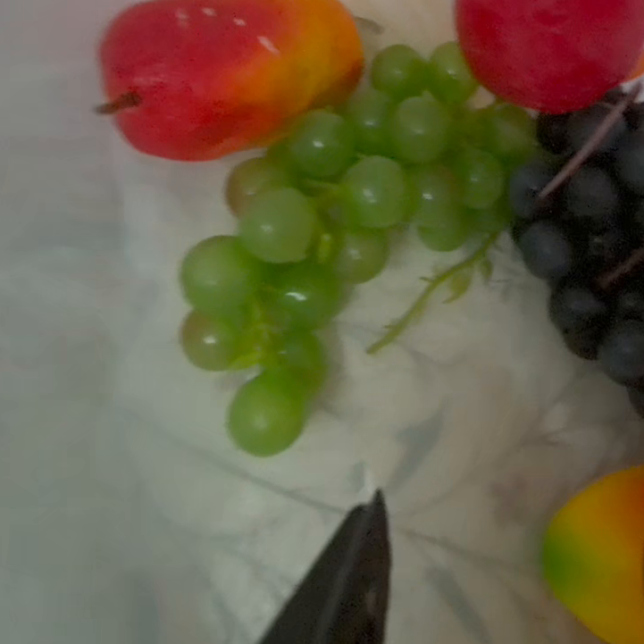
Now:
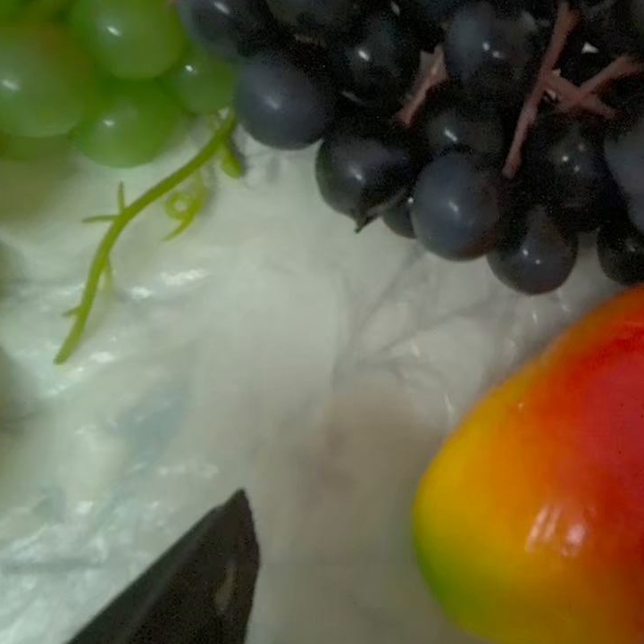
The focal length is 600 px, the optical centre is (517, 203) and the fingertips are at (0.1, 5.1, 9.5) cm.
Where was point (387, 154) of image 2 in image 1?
[597, 304]
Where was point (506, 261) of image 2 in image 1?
[642, 397]
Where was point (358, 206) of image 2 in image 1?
[570, 329]
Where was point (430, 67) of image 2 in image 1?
[628, 260]
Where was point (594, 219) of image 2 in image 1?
out of view
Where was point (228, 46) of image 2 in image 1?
[525, 209]
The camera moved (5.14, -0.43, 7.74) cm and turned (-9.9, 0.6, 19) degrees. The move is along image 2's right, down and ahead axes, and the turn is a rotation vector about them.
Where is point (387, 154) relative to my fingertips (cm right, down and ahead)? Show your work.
Same point in image 1: (597, 304)
Lens distortion: small
Corrected for the turn = (597, 304) rotated by (9.9, -0.6, -19) degrees = (601, 171)
Parallax in x = 601 - 387 = 214 px
Pixels from centre = 601 - 517 = 84 px
Depth = (focal length * move right - pixels from centre * move ahead) / parallax = (600 * 5.14 - 84 * 7.74) / 214 = (3084 - 650.16) / 214 = 2433.84 / 214 = 11.4 cm
Right of the camera = (x - centre x) * depth / focal length = (387 - 517) * 11.4 / 600 = -2.5 cm
Down from the camera = (y - centre y) * depth / focal length = (154 - 203) * 11.4 / 600 = -0.9 cm
From the fingertips = (right, down, depth) - fingertips = (-2.5, -0.9, 11.4) - (0.1, 5.1, 9.5) = (-2.6, -6.0, 1.9) cm
Between the fingers? no
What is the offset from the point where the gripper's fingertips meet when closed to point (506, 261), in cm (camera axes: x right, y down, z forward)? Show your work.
Same point in image 1: (642, 397)
Lens distortion: small
Corrected for the turn = (642, 397) rotated by (9.9, -0.6, -19) degrees = (669, 241)
Parallax in x = 669 - 506 = 163 px
Pixels from centre = 669 - 517 = 152 px
Depth = (focal length * move right - pixels from centre * move ahead) / parallax = (600 * 5.14 - 152 * 7.74) / 163 = (3084 - 1176.48) / 163 = 1907.52 / 163 = 11.7 cm
Right of the camera = (x - centre x) * depth / focal length = (506 - 517) * 11.7 / 600 = -0.2 cm
Down from the camera = (y - centre y) * depth / focal length = (261 - 203) * 11.7 / 600 = 1.1 cm
From the fingertips = (right, down, depth) - fingertips = (-0.2, 1.1, 11.7) - (0.1, 5.1, 9.5) = (-0.3, -4.0, 2.2) cm
Between the fingers? no
